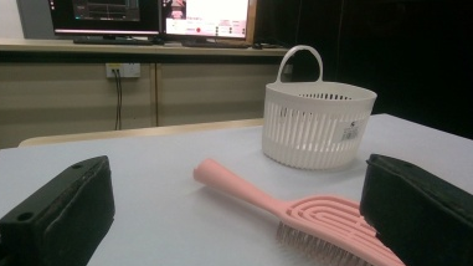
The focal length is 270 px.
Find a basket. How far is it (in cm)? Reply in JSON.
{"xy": [317, 111], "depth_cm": 32.9}
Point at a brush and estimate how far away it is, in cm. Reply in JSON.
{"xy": [324, 226], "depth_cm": 21.0}
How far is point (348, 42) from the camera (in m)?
1.451
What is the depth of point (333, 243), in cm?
19.8
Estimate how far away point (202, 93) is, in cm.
166.5
